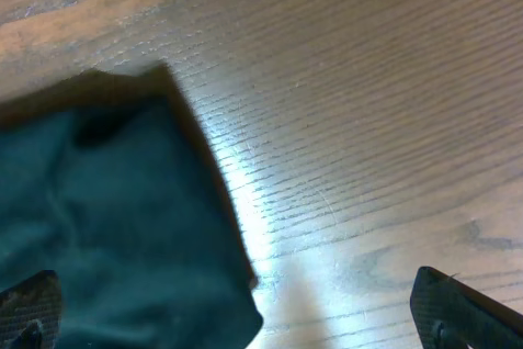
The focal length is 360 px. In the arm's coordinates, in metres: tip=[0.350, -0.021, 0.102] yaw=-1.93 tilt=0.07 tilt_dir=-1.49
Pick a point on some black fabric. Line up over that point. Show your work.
Black fabric: pixel (75, 194)
Spot straight below the gripper: (221, 151)
Gap right in the image ≈ -0.082 m
Gap up in the image ≈ -0.021 m
Image right, in the arm's axes = (cos(yaw), sin(yaw)) = (cos(-1.93), sin(-1.93)) = (-0.352, -0.936)
Image up, in the arm's axes = (-sin(yaw), cos(yaw)) = (0.936, -0.352)
Move = gap right × image right + gap up × image up = -0.082 × (-0.352, -0.936) + (-0.021) × (0.936, -0.352) = (0.009, 0.084) m
New position = tip + move = (0.350, -0.021) + (0.009, 0.084) = (0.359, 0.063) m
Distance to move = √(0.009² + 0.084²) = 0.084 m
Already lined up (within 0.02 m)? 0.084 ≥ 0.02, so no
